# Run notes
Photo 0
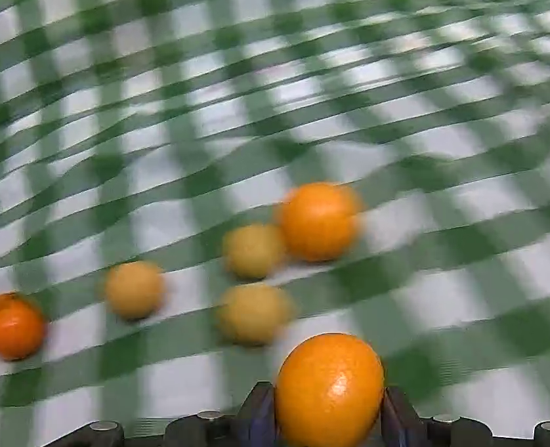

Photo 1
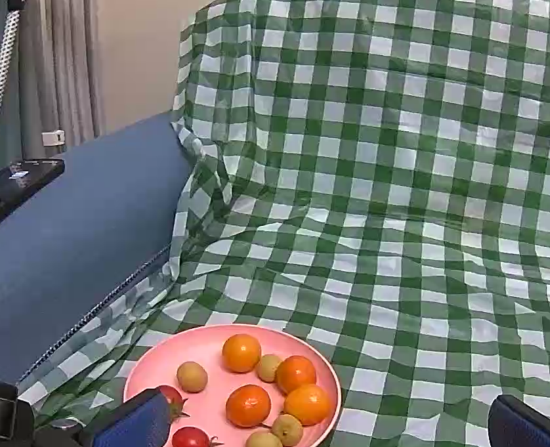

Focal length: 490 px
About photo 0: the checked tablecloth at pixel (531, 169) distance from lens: 25.3cm
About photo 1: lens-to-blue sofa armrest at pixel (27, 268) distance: 42.8cm
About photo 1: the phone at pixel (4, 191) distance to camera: 47.1cm
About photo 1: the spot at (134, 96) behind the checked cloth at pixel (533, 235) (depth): 45.7cm
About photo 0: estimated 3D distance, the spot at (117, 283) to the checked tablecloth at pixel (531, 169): 23.2cm
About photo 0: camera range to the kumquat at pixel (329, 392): 12.1cm
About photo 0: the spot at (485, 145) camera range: 27.8cm
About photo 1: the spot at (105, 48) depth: 113.8cm
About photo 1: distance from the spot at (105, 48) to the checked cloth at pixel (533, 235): 105.2cm
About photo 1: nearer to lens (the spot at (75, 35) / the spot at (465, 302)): The spot at (465, 302)
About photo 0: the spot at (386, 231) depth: 23.9cm
